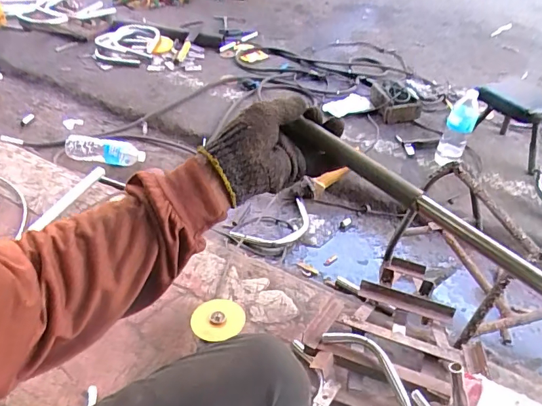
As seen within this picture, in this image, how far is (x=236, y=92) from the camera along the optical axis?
1.69 metres

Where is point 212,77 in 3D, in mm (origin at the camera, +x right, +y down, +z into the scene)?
(-234, -504, 1769)

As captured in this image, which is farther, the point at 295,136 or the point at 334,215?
the point at 334,215

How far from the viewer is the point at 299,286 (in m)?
0.98

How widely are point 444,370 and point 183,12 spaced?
2.02m

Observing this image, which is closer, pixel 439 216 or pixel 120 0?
pixel 439 216

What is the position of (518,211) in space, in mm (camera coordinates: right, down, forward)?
(741, 26, 1319)

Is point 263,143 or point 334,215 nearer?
point 263,143

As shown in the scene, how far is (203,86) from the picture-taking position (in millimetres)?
1723

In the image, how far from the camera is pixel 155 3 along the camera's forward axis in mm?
2181

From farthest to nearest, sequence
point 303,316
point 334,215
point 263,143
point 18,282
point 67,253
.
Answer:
point 334,215 → point 303,316 → point 263,143 → point 67,253 → point 18,282

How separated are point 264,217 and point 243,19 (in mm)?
1131

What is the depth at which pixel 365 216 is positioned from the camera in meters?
1.34

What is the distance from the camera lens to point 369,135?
1.54 metres

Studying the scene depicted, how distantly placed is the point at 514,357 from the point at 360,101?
39.86 inches

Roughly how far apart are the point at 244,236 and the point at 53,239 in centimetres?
86.4

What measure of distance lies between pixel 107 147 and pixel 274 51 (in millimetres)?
931

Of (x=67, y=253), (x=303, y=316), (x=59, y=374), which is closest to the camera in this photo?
(x=67, y=253)

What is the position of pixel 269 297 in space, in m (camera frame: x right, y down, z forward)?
(-0.003, 0.200, 0.930)

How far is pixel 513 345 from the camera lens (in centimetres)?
106.2

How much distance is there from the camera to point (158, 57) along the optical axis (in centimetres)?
179.9

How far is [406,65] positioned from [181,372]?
1858mm

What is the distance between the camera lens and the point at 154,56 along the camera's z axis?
178.5cm
